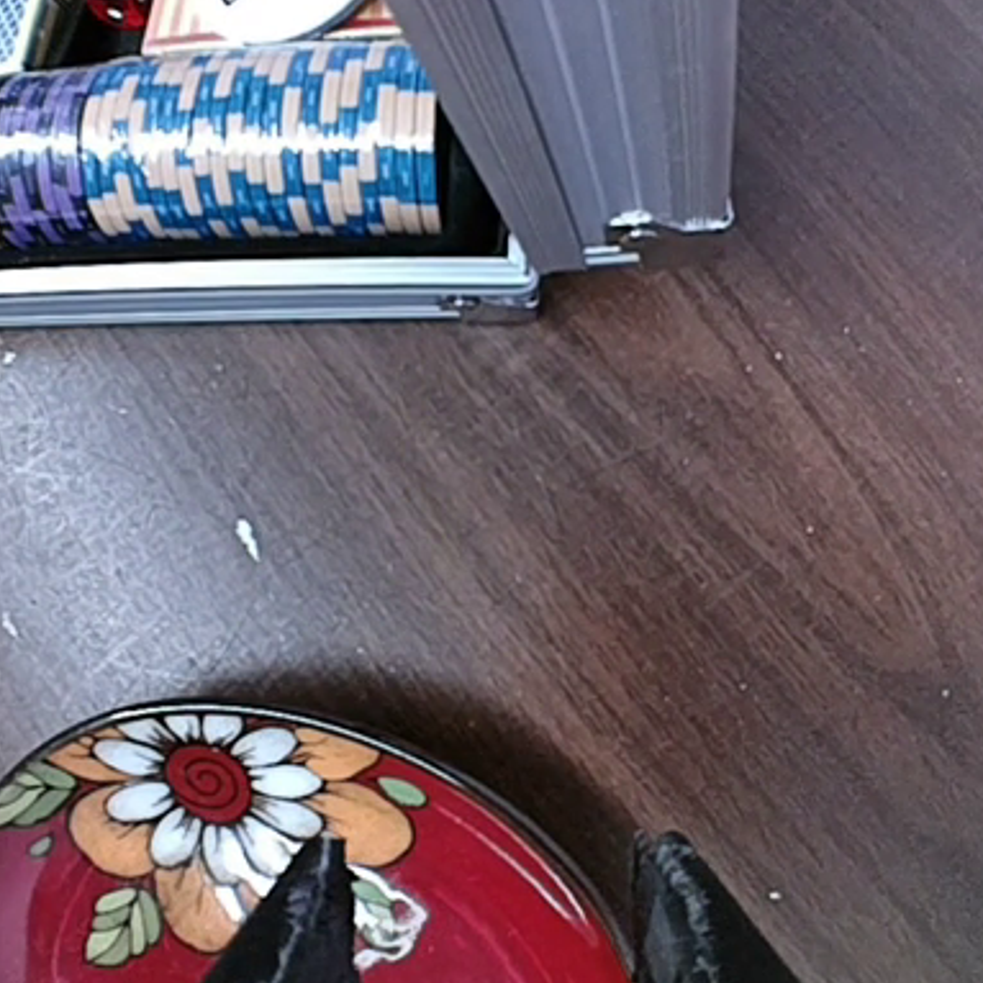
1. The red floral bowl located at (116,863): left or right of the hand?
Left for the red floral bowl located at (116,863).
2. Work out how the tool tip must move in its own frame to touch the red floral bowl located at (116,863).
Move 80 millimeters to the left, 66 millimeters down and 43 millimeters forward.
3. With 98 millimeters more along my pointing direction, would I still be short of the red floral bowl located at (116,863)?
nope
